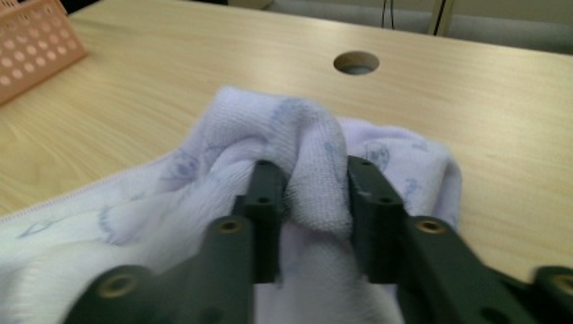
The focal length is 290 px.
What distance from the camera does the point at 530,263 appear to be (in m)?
0.167

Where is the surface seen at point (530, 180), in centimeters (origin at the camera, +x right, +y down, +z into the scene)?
(17.0, 1.3, 20.2)

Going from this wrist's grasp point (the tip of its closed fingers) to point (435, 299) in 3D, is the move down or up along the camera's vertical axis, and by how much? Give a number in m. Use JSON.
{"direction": "down", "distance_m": 0.018}

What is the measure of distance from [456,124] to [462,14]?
1.254m

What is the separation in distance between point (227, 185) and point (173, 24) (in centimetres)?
43.9

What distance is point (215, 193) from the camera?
110 mm

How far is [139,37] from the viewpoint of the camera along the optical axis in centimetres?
44.3

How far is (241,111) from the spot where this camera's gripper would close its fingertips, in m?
0.038

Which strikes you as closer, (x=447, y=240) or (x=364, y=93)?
(x=447, y=240)

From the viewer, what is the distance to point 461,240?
2.50 inches

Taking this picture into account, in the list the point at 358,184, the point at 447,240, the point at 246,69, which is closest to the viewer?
the point at 447,240

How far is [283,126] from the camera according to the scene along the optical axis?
0.345ft

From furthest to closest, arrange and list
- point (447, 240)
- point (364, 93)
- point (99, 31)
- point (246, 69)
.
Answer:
point (99, 31) > point (246, 69) > point (364, 93) > point (447, 240)

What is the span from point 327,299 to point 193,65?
34.2 cm

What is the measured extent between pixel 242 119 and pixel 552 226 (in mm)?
200

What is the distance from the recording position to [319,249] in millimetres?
91

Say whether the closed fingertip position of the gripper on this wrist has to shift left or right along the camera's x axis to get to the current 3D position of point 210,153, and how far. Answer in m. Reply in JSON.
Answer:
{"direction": "left", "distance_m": 0.044}

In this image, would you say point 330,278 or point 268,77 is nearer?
point 330,278

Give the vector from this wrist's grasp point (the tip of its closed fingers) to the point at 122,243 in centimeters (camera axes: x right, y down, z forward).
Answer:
(-11.6, 4.7, 7.8)

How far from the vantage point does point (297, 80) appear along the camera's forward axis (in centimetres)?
31.5

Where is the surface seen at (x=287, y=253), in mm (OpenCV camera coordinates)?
(0, 30, 97)

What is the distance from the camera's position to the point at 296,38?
37.7 centimetres

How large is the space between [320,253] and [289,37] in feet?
1.140

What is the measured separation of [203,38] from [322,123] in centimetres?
36.8

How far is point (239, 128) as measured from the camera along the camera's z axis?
0.116 metres

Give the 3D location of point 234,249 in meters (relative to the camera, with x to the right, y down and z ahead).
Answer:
(-0.011, 0.018, 0.061)
